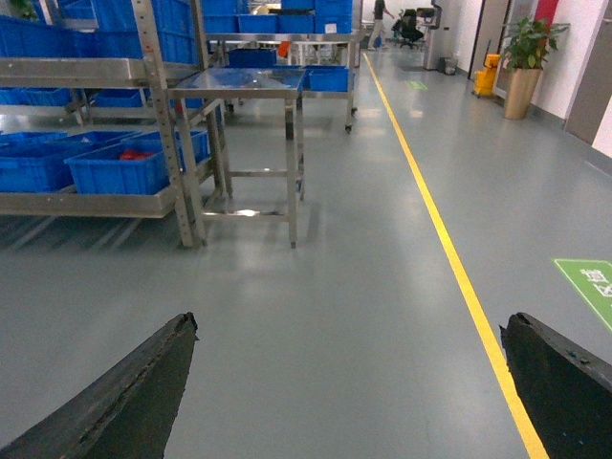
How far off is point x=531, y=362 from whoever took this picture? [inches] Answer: Approximately 4 in
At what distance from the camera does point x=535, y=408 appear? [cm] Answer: Approximately 9 cm
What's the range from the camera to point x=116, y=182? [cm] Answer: Approximately 166 cm
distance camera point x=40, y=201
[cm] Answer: Approximately 170 cm
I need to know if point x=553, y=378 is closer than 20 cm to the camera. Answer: Yes
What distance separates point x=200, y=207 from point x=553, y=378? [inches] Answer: Approximately 75 in
